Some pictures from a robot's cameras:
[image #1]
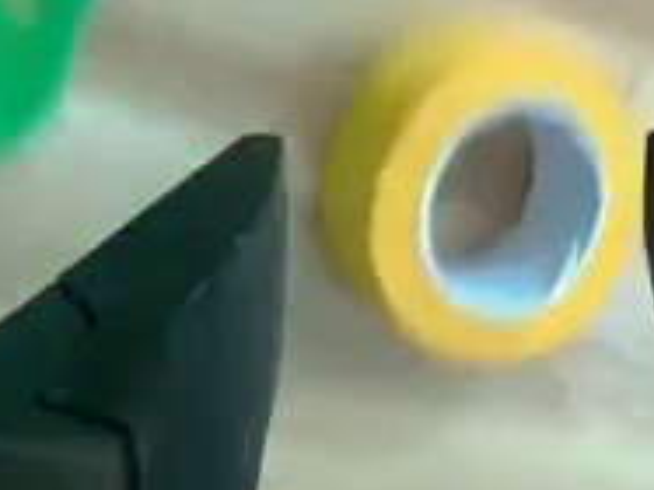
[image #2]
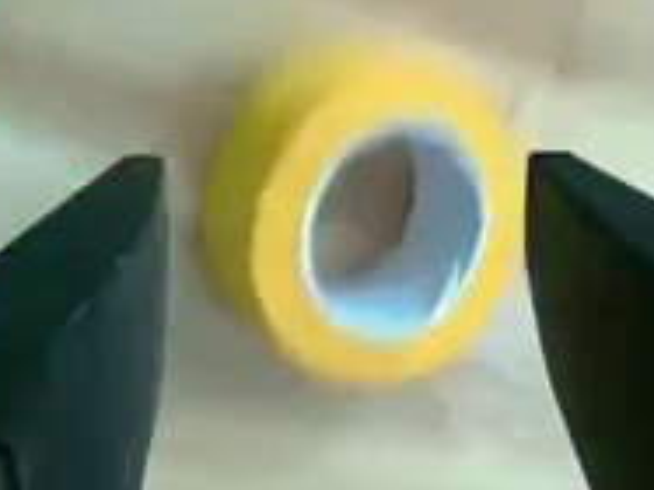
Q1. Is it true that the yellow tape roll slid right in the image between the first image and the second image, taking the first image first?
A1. no

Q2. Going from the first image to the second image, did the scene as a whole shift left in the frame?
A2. yes

